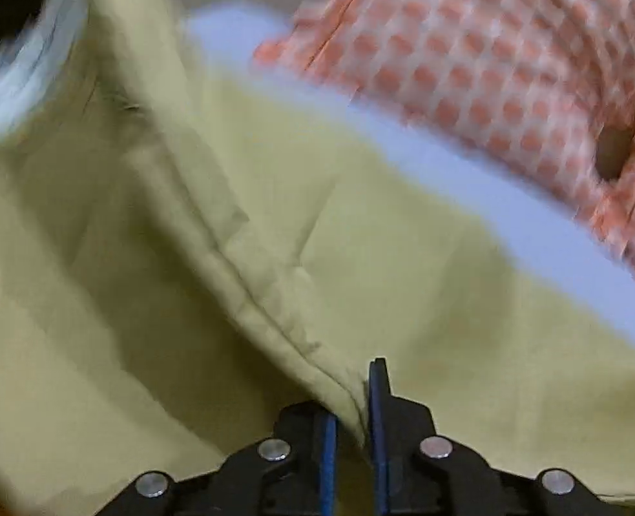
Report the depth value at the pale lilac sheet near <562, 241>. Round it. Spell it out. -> thirty-nine centimetres
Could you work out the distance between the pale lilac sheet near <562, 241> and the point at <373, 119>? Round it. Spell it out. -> twenty-five centimetres
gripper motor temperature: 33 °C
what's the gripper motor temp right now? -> The gripper motor is at 33 °C.
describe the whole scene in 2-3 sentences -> Olive-yellow fabric with a stitched seam fills most of the view, and its folded edge runs down to a black two-jaw gripper with blue inner faces. Behind it is a pale lilac-blue surface with a crinkled, orange-dotted item at the top right. Something pale and blurry shows at the top left corner.
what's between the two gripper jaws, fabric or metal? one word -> Fabric
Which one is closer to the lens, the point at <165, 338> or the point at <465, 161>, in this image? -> the point at <165, 338>
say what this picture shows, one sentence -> A close-up from a gripper camera of two black jaws at a seamed fold of olive-yellow cloth, with an orange-dotted item lying behind it.
